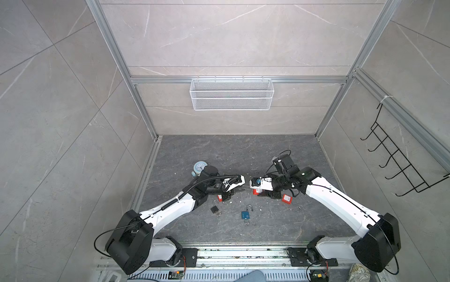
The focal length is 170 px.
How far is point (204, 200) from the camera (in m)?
0.648
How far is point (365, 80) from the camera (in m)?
0.822
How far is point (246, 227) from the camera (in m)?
0.838
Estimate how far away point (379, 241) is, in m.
0.391
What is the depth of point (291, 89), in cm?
99.7
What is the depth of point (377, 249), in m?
0.396
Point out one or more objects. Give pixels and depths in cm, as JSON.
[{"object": "small black padlock", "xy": [214, 209], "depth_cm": 89.3}, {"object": "white wire mesh basket", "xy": [215, 93], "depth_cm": 91.9}]
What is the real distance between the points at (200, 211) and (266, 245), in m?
0.362
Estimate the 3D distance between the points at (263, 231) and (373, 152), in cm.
63.1
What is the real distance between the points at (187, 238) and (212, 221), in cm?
14.0
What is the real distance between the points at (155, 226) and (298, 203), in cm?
73.6
